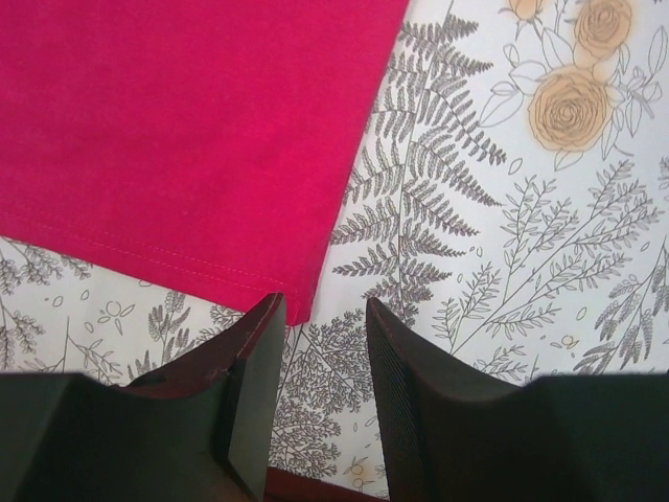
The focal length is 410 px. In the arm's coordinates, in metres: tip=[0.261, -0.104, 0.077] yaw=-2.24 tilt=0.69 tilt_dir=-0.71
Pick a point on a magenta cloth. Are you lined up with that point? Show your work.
Magenta cloth: at (180, 136)
Spot straight below the gripper: (320, 267)
Error right in the picture ≈ -0.067 m
Error up in the picture ≈ 0.064 m
Picture right, in the arm's axes = (cos(yaw), sin(yaw)) = (cos(-2.24), sin(-2.24)) = (-0.620, -0.784)
Picture up, in the arm's axes = (-sin(yaw), cos(yaw)) = (0.784, -0.620)
Move = error right × picture right + error up × picture up = -0.067 × (-0.620, -0.784) + 0.064 × (0.784, -0.620) = (0.092, 0.013) m
Goal = tip + move = (0.261, -0.104) + (0.092, 0.013) = (0.353, -0.091) m
Distance to move = √(0.092² + 0.013²) = 0.093 m
Lined up (within 0.02 m)? 0.093 ≥ 0.02, so no
